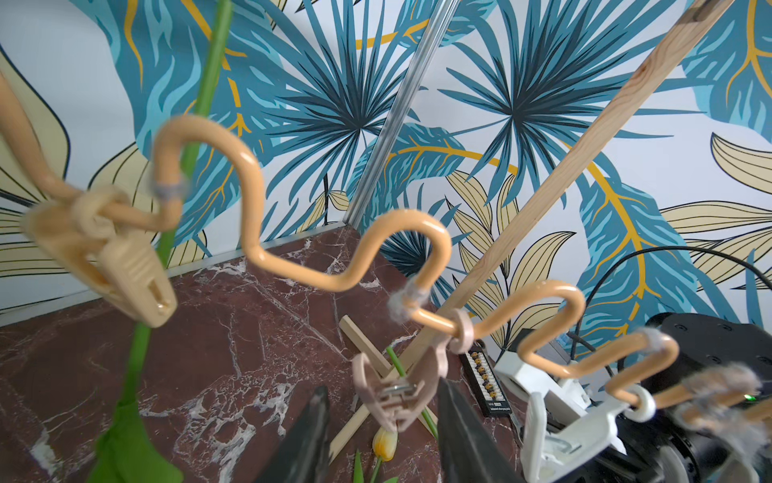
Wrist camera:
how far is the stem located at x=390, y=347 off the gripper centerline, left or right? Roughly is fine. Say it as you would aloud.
Right one centimetre.

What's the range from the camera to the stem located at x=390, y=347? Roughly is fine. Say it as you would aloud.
Fifty-two centimetres.

